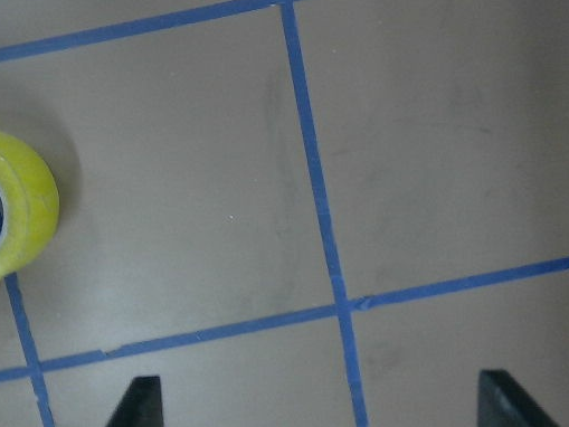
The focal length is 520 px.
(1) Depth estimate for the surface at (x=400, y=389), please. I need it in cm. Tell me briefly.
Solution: The range from the camera to the surface at (x=400, y=389) is 41.8 cm.
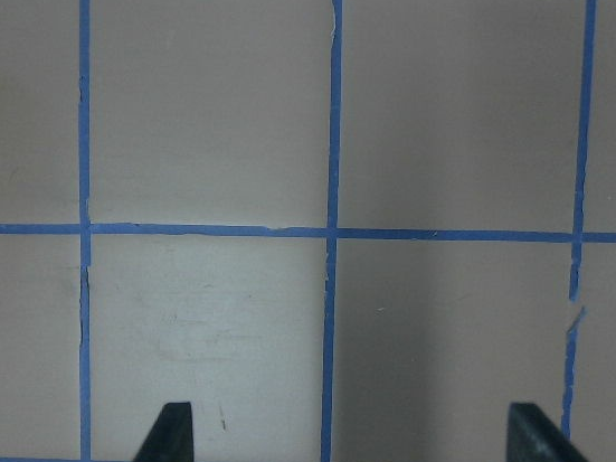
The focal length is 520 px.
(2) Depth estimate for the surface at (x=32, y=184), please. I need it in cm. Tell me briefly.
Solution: The range from the camera to the surface at (x=32, y=184) is 49.8 cm.
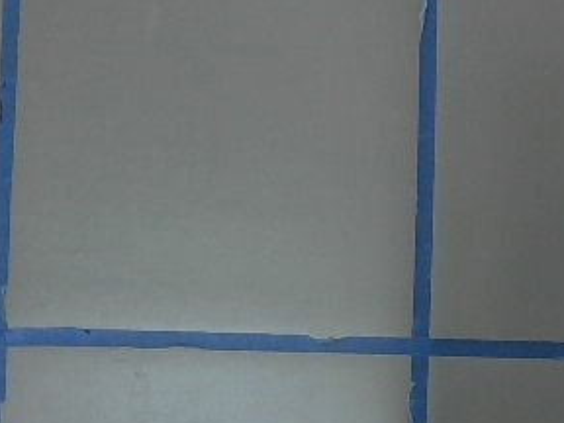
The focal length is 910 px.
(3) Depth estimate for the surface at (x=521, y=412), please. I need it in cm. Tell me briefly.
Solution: The range from the camera to the surface at (x=521, y=412) is 50.1 cm.
